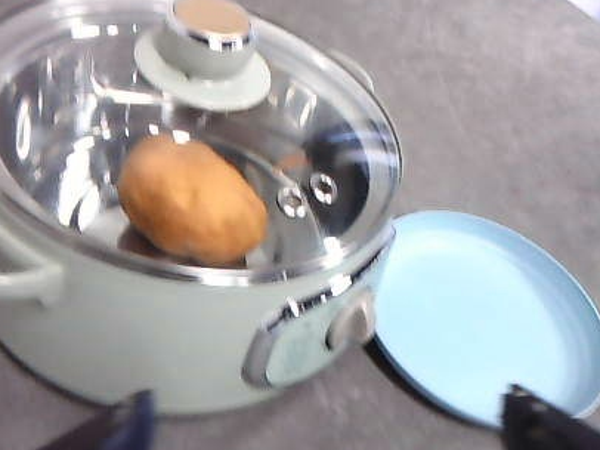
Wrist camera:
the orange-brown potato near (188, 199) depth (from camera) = 0.383 metres
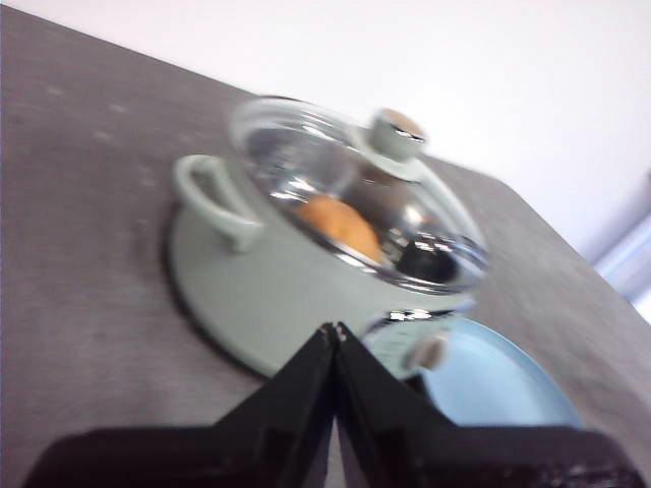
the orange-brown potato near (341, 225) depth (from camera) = 0.372 metres
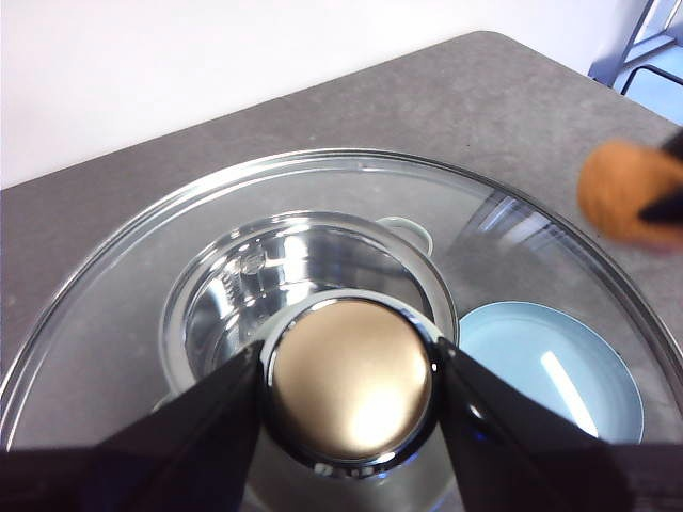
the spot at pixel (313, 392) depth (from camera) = 0.106 metres
